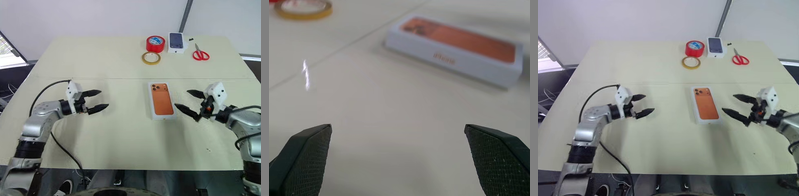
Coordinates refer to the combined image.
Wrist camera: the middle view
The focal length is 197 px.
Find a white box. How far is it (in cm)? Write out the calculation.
Location: (454, 57)
Opposite edges: (395, 25), (522, 69)
Span in the image = sqrt((522 - 395)^2 + (69 - 25)^2) = 134 px
Physical span ≈ 17.8 cm
Depth = focal length * physical span / span in the image = 197 * 17.8 / 134 = 26.2 cm
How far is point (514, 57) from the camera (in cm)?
25.3
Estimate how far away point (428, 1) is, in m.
0.500
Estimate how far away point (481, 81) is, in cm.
25.7
